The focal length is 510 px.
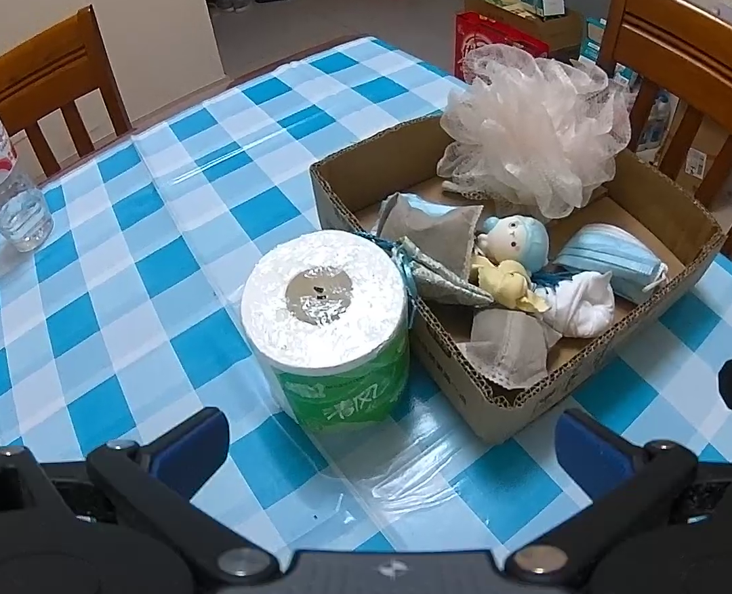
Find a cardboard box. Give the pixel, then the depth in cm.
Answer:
(497, 415), 28.5 cm

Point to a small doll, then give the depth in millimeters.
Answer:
(510,251), 369 millimeters

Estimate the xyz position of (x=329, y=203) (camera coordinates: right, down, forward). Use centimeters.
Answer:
(-2.9, -7.3, 39.0)

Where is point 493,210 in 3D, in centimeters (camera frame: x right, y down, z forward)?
(11.5, -7.9, 44.7)

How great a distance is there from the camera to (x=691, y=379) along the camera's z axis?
1.116 feet

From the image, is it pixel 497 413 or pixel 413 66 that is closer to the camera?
pixel 497 413

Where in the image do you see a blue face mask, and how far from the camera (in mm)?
[614, 259], 360 mm

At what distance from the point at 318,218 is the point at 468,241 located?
14.7 centimetres

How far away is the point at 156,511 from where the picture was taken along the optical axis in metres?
0.07

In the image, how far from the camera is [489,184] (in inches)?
15.55

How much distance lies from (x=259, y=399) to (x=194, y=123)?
0.42 metres

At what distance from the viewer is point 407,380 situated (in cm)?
36.9

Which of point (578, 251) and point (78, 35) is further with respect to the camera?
point (78, 35)

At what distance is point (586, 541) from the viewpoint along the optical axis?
61 mm

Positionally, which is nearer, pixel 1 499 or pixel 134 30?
pixel 1 499

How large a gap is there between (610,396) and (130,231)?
1.594ft

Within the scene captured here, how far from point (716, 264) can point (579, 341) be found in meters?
0.20

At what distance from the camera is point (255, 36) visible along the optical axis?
256.9 centimetres

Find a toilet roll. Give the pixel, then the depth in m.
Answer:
(326, 326), 0.284 m

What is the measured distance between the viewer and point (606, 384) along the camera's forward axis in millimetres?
349

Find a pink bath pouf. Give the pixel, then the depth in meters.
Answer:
(533,143), 0.363 meters

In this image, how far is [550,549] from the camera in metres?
0.06
